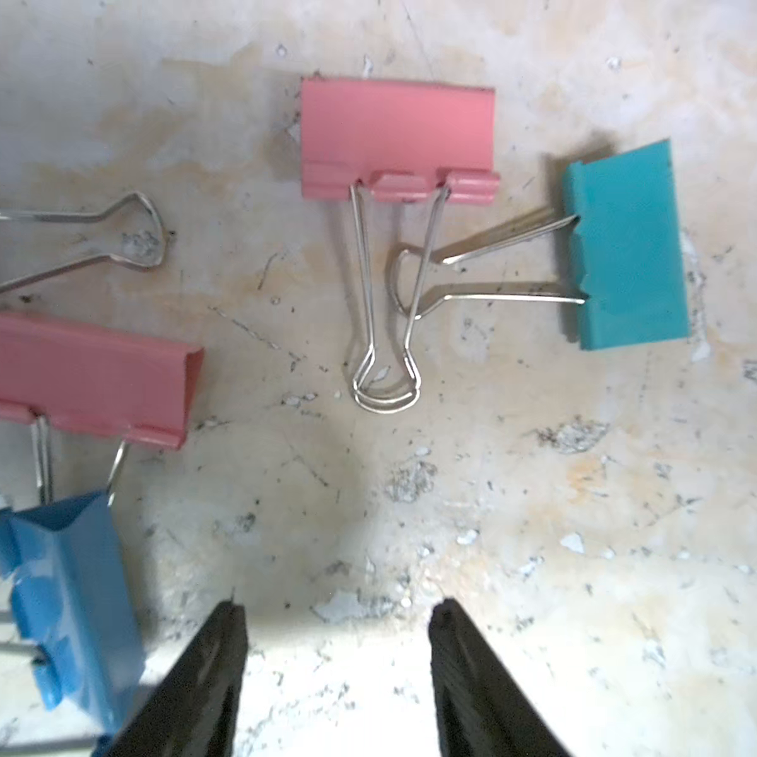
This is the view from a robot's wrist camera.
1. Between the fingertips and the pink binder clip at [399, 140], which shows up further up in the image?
the pink binder clip at [399, 140]
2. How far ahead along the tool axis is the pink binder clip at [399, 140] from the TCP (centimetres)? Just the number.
5.9
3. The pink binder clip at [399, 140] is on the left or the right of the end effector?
right
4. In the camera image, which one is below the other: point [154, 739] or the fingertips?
point [154, 739]
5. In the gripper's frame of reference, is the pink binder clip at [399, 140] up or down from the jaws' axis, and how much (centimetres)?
9.0 up
